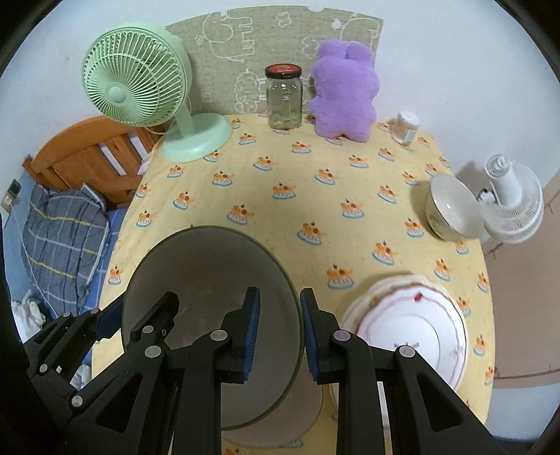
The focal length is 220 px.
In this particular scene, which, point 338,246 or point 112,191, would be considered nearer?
point 338,246

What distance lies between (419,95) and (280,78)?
1.150 feet

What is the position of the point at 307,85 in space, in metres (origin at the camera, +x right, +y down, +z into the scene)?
(0.065, -0.354, 0.399)

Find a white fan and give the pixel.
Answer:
(511,203)

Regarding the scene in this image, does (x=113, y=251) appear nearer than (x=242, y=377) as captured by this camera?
No

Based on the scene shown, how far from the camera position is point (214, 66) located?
1.157 ft

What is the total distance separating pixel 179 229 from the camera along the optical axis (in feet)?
1.06

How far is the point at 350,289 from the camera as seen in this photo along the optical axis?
274mm

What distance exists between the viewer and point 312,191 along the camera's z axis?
1.137ft

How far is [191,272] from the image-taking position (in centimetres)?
14.0

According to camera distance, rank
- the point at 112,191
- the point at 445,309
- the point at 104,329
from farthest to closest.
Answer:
the point at 112,191 → the point at 445,309 → the point at 104,329

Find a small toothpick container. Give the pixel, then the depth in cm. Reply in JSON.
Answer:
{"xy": [406, 128], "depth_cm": 36.8}

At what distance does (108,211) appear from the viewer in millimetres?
727

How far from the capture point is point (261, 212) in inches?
13.06

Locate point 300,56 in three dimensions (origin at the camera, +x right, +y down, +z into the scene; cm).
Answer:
(4.7, -38.9, 33.4)

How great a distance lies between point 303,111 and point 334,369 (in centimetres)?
52.4

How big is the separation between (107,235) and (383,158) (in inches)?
36.84

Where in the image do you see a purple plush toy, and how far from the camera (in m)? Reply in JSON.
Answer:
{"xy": [345, 91], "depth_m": 0.320}

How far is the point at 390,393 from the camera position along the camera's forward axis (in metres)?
0.06

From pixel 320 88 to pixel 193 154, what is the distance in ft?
0.95
